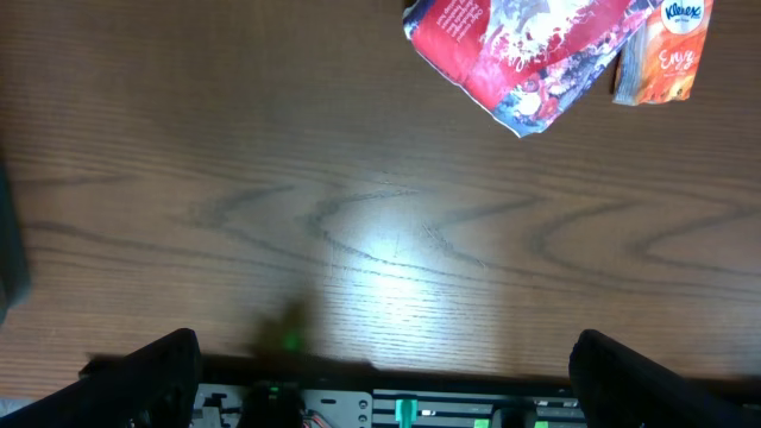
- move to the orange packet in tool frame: 0.194 meters right / 0.057 meters up / 0.219 meters forward
